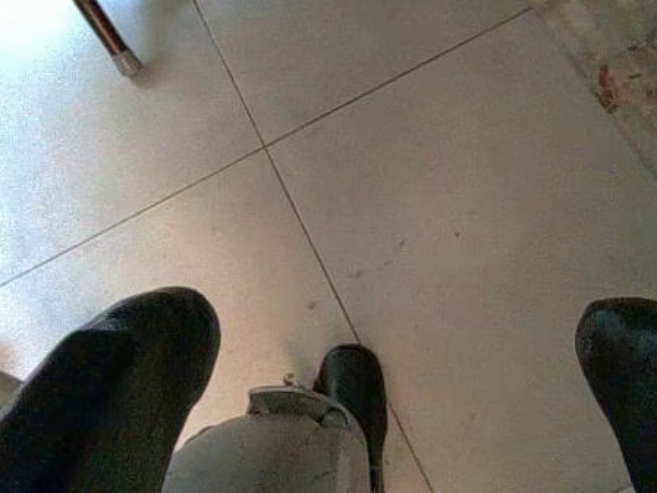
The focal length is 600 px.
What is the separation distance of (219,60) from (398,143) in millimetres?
215

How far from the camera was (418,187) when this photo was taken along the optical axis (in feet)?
1.989

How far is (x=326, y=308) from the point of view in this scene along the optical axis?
611 mm

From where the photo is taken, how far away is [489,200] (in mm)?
596

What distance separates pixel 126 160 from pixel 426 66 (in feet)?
1.111

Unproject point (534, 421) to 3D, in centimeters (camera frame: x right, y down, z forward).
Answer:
(20.3, 17.3, 57.1)

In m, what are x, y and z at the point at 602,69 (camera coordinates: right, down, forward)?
(0.280, -0.181, 0.593)

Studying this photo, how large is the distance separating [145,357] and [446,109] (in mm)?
575

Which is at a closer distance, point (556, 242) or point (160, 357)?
point (160, 357)

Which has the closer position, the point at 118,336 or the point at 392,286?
the point at 118,336

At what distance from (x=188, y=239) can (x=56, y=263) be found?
0.507ft

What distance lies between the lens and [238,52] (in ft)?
2.112

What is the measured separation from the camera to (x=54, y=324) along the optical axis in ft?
2.152

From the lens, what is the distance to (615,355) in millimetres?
90

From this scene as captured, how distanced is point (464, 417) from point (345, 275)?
186mm

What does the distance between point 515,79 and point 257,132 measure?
27.6cm

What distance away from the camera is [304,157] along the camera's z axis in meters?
0.625

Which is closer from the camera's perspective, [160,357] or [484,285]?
[160,357]

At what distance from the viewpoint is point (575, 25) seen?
23.65 inches

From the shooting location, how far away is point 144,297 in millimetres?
95

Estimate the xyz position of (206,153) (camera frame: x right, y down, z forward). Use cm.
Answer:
(-13.2, -10.0, 64.2)
